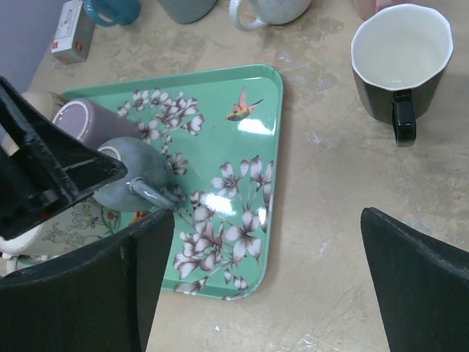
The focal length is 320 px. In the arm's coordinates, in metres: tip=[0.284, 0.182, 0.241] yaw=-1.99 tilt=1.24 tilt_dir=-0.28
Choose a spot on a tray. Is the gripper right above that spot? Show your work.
Tray: at (205, 114)
Spot straight below the gripper: (344, 254)
Offset right in the picture ≈ -0.181 m
Offset up in the picture ≈ 0.203 m
Picture right, in the arm's axes = (cos(yaw), sin(yaw)) = (cos(-1.99), sin(-1.99)) = (-0.407, -0.913)
Picture up, in the arm's axes = (-sin(yaw), cos(yaw)) = (0.913, -0.407)
Move = offset right × picture right + offset up × picture up = -0.181 × (-0.407, -0.913) + 0.203 × (0.913, -0.407) = (0.259, 0.083) m
New position = tip + move = (0.284, 0.182) + (0.259, 0.083) = (0.543, 0.265) m
Distance to move = √(0.259² + 0.083²) = 0.272 m
Lined up (within 0.02 m)? 0.272 ≥ 0.02, so no
